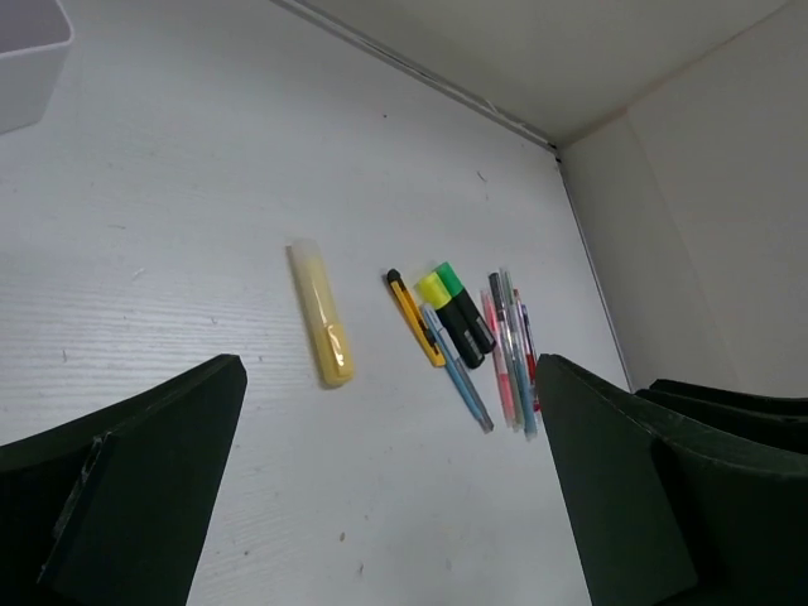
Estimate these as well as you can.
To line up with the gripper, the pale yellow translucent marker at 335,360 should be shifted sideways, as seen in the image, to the right.
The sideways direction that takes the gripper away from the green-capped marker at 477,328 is left.
